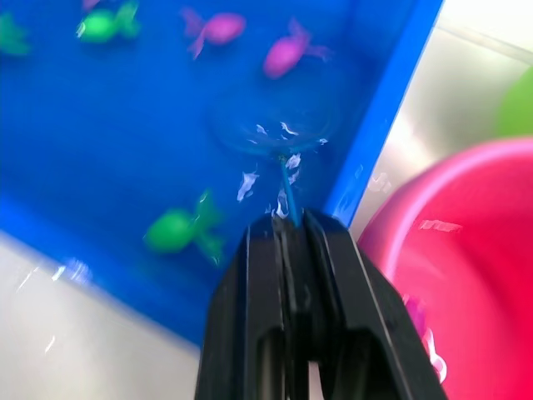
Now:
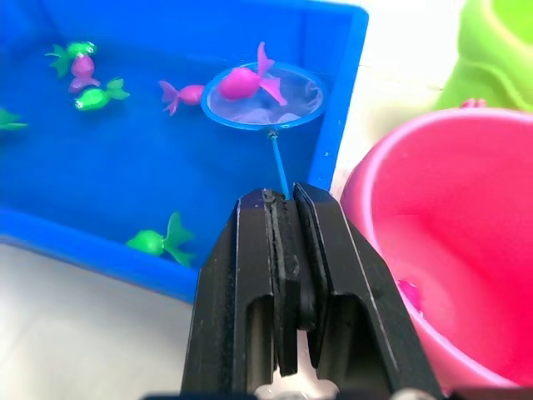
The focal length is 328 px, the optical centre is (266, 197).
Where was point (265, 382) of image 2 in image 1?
on the gripper
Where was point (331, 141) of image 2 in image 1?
moved
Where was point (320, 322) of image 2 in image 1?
on the gripper
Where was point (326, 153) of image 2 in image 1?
moved
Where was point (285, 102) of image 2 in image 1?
moved
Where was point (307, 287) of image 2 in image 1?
on the gripper
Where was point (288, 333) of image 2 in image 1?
on the gripper
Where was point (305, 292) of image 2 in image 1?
on the gripper
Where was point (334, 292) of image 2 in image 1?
on the gripper
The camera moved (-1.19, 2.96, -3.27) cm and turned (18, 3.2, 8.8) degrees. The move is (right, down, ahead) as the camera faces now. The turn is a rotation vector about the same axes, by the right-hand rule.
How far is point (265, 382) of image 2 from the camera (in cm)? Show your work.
Same point in image 1: it moves with the camera, so can't triangulate
Estimated depth ≈ 6.1 cm
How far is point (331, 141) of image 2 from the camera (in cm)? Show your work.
Same point in image 1: it moved, so can't triangulate
Estimated depth ≈ 15.5 cm
